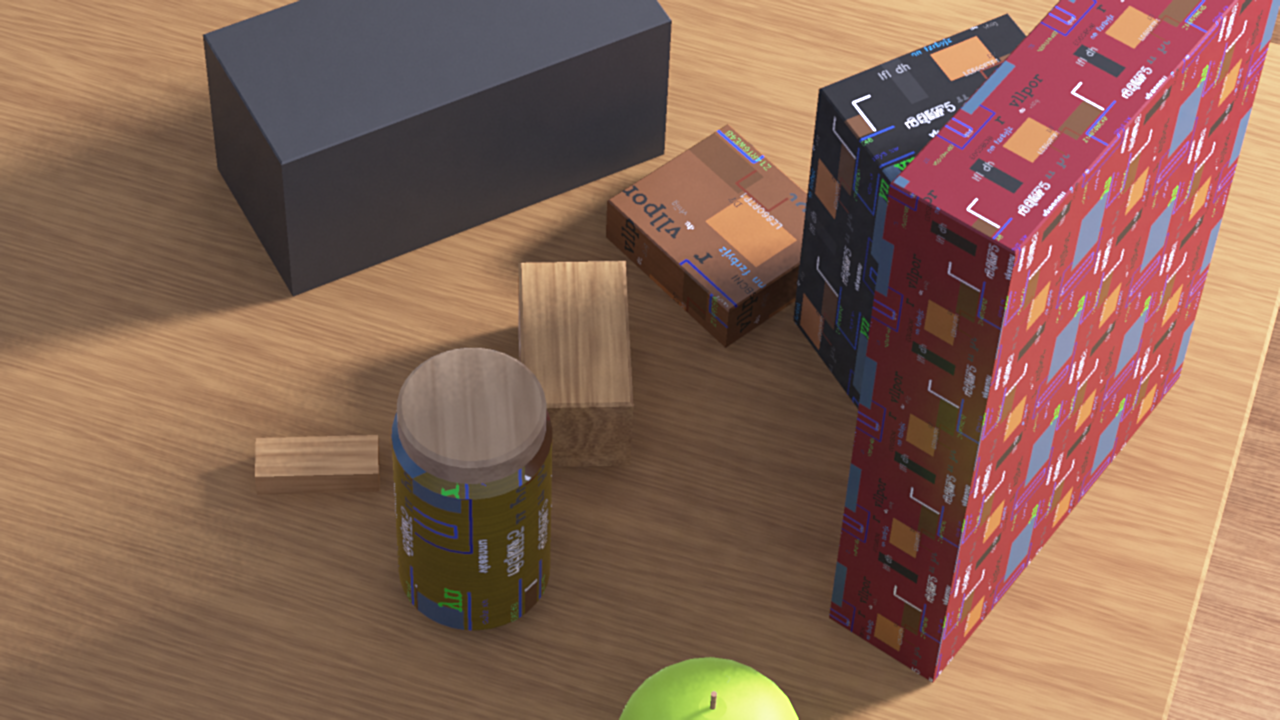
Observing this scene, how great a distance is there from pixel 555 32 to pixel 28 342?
0.277 metres

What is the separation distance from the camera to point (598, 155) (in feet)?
5.025

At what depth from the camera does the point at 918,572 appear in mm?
1331

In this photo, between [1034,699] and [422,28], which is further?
[422,28]

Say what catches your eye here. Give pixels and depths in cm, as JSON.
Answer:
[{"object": "jar", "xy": [472, 488], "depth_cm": 130.6}]

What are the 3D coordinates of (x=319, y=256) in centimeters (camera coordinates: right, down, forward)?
(-14.6, -4.7, 148.5)

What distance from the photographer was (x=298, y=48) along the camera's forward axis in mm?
1464

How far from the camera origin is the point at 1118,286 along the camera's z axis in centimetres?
130.2

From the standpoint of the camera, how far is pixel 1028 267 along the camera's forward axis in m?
1.175

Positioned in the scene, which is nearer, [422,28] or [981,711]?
[981,711]

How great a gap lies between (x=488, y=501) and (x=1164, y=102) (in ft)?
1.028

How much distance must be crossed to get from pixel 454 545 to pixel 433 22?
10.63 inches

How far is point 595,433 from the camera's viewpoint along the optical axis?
1.424 meters

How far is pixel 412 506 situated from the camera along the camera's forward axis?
1329 millimetres

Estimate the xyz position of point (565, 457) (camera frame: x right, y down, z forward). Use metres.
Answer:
(-0.033, 0.043, 1.438)

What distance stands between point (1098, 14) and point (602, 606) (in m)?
0.350

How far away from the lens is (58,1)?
1606 millimetres

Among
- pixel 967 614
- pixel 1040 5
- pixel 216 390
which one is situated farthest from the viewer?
pixel 1040 5
